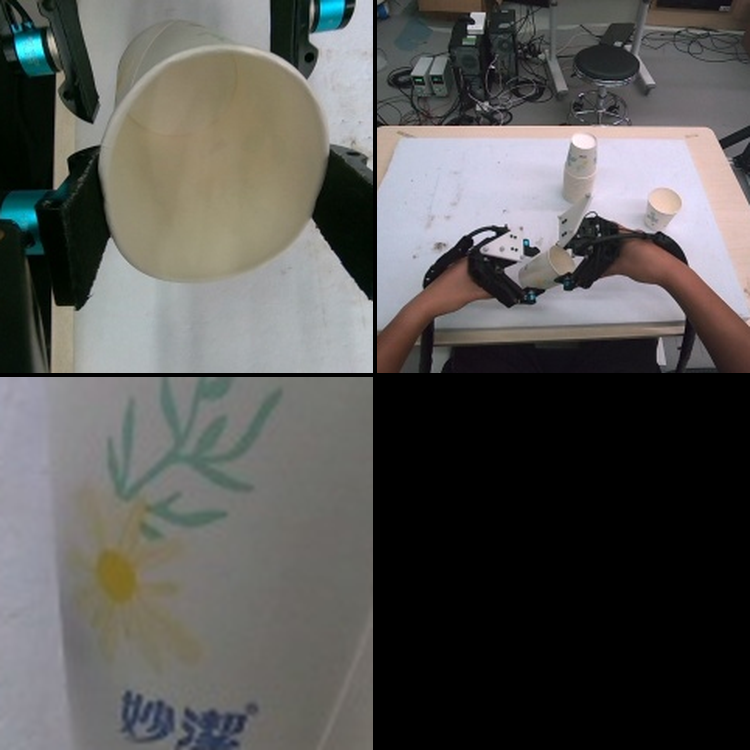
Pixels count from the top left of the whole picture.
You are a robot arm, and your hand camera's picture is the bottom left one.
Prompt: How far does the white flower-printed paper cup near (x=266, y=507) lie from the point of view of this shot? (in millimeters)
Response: about 65 millimeters

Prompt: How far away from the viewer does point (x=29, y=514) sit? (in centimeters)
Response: about 20.2 centimeters

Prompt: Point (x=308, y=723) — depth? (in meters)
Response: about 0.083 meters

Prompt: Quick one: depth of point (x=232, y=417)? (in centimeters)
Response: about 6.2 centimeters

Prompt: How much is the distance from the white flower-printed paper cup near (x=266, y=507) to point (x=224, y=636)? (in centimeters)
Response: about 2.0 centimeters

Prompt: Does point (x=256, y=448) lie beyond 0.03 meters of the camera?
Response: yes

